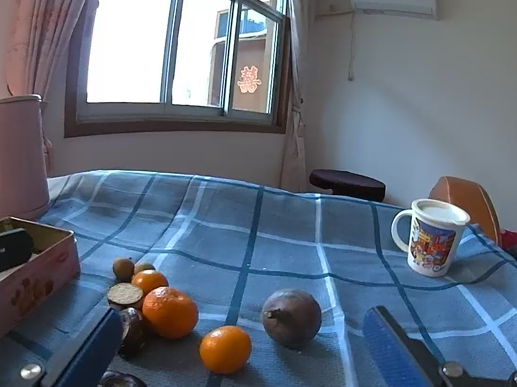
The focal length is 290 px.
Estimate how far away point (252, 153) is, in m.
2.198
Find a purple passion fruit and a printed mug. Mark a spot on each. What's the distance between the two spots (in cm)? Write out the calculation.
Purple passion fruit: pixel (291, 317), depth ≈ 21.1 cm
Printed mug: pixel (431, 240), depth ≈ 34.2 cm
Offset in the image plane ≈ 23.3 cm
Depth offset = 34.2 - 21.1 = 13.1 cm
Distance = √(offset in the image plane² + depth offset²) = √(23.3² + 13.1²) = 26.7 cm
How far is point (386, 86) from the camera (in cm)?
204.1
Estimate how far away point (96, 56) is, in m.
1.098
